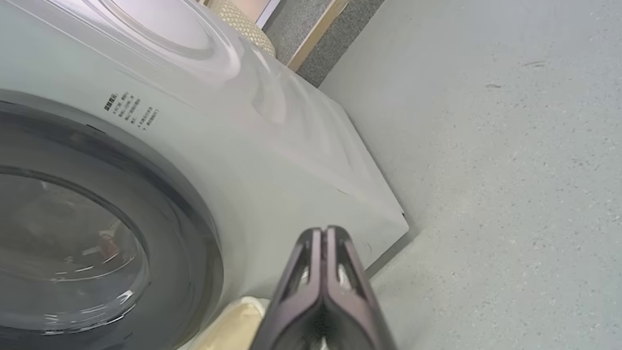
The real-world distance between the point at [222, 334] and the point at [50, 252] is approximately 0.284m.
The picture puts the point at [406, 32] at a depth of 0.957m.
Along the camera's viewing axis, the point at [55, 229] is 0.537m out.
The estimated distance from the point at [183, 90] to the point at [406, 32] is 0.675m.
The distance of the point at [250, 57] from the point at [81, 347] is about 0.542m.
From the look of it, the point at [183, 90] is 0.446m from the camera.
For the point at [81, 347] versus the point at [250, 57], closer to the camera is the point at [81, 347].
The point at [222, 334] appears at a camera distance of 0.657m.
